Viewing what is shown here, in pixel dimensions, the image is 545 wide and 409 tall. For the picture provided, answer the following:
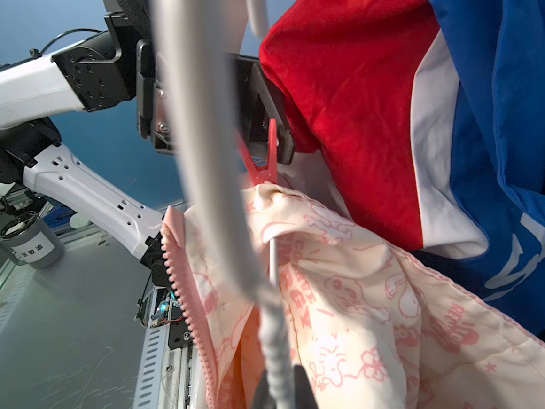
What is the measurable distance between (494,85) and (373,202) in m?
0.120

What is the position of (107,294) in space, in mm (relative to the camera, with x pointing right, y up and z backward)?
(-353, -180, -678)

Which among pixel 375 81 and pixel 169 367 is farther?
pixel 169 367

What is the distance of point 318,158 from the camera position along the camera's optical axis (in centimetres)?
31.6

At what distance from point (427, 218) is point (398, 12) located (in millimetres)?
157

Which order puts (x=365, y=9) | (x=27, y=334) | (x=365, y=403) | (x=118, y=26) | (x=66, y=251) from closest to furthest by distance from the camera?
(x=365, y=403) → (x=365, y=9) → (x=118, y=26) → (x=27, y=334) → (x=66, y=251)

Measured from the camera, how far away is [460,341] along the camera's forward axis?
0.205m

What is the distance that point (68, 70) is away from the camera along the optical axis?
325 mm

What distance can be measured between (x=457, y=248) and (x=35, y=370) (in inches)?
28.05

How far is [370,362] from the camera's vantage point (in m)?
0.134

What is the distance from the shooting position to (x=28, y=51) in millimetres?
650

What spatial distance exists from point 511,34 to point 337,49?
11.7 cm

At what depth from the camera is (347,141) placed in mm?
276

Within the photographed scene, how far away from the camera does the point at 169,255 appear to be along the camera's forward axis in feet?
0.491

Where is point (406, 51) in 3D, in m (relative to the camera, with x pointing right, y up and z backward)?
(0.108, 0.114, -0.254)

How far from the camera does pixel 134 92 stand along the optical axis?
0.318 m

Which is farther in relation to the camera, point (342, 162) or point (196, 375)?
point (196, 375)

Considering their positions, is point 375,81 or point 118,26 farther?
point 118,26

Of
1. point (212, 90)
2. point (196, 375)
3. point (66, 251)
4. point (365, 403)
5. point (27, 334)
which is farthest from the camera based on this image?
point (66, 251)

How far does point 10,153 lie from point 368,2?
1.457 feet

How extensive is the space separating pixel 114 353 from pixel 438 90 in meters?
0.609

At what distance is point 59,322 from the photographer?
653mm

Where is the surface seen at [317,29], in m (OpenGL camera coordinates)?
(0.035, 0.128, -0.250)
